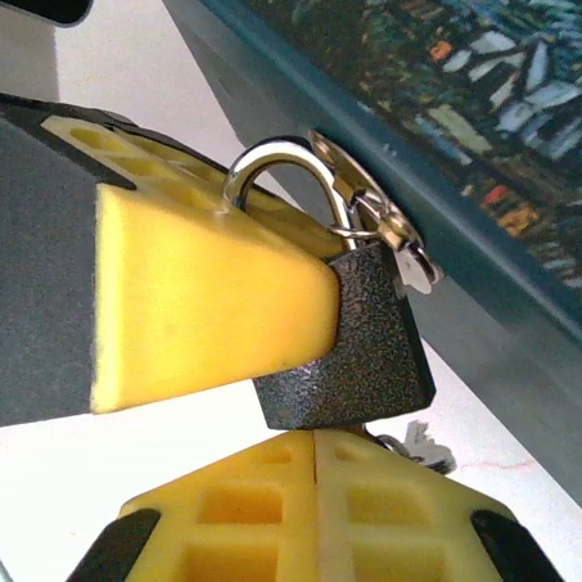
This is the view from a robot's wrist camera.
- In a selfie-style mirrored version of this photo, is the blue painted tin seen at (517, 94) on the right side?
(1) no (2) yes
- (1) no
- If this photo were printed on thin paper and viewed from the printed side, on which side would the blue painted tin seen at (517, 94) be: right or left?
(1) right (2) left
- (1) right
